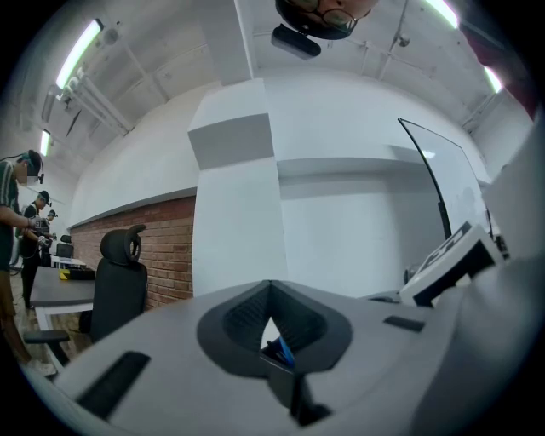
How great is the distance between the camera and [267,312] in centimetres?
9.9

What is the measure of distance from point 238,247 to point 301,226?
1.135ft

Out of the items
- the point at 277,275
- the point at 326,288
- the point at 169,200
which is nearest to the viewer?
the point at 277,275

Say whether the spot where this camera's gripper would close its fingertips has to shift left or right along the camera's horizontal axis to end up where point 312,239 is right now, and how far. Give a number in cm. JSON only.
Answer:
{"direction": "right", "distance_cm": 19.7}

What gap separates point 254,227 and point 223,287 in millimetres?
263

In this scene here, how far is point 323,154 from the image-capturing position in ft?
1.953

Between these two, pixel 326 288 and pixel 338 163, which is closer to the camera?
pixel 326 288

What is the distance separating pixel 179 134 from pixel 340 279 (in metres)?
1.521

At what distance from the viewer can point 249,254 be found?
468mm

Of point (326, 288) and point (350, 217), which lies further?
point (350, 217)

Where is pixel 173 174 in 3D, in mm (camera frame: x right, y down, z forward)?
(-651, -288, 695)

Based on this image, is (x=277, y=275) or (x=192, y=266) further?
(x=192, y=266)

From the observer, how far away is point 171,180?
0.683m

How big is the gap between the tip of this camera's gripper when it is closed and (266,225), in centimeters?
38.3

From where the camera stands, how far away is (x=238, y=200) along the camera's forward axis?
0.532 m

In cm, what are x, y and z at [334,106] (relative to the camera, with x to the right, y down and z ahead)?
(45.7, -83.1, 71.4)

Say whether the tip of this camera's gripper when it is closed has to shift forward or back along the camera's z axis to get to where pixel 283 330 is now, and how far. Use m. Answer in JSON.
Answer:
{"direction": "back", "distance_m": 0.024}

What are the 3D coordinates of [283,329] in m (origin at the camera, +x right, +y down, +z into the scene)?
(0.009, 0.092, 0.085)

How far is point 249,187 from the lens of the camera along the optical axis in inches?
21.36

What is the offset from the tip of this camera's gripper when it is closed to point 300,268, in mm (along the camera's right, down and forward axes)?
(130, 201, 499)

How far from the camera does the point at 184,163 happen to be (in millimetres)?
710

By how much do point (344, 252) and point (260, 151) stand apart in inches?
26.04

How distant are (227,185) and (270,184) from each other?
0.196 metres

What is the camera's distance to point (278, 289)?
3.64 inches

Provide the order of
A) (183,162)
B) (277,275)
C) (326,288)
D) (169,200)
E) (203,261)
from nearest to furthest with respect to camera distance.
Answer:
(277,275)
(203,261)
(326,288)
(183,162)
(169,200)

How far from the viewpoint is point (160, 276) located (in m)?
0.656

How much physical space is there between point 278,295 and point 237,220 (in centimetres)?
44.4
